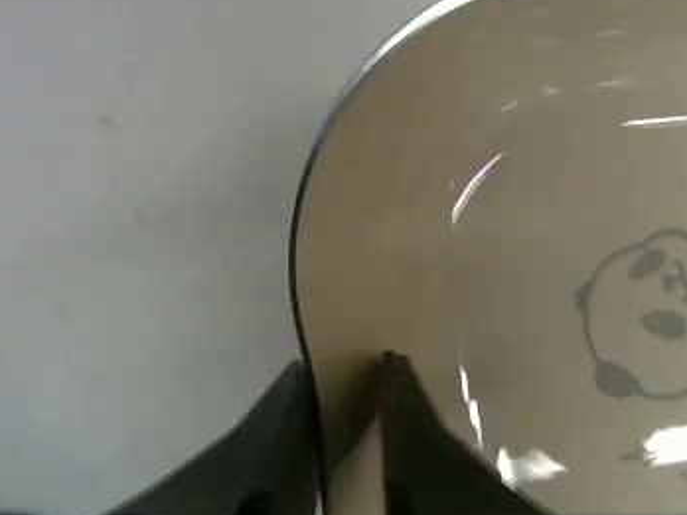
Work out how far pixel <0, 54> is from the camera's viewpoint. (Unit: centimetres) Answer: 17.4 cm.
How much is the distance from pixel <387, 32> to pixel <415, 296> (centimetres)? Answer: 5.1 cm.
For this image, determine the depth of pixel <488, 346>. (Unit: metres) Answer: 0.153 m.
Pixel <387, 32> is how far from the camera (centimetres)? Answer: 14.8 cm.
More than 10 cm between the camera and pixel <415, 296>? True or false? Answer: True.
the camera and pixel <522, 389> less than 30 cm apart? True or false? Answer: True.
